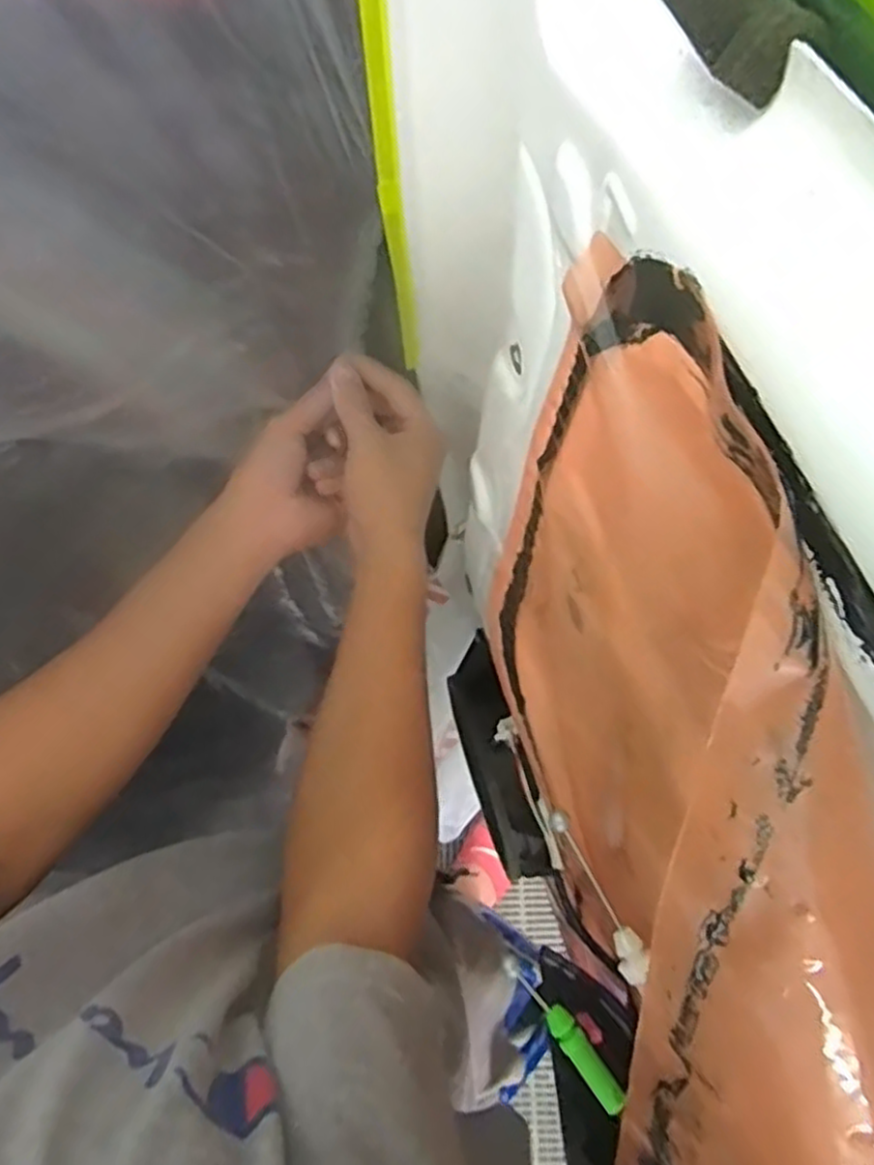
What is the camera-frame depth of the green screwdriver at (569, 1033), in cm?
21.8
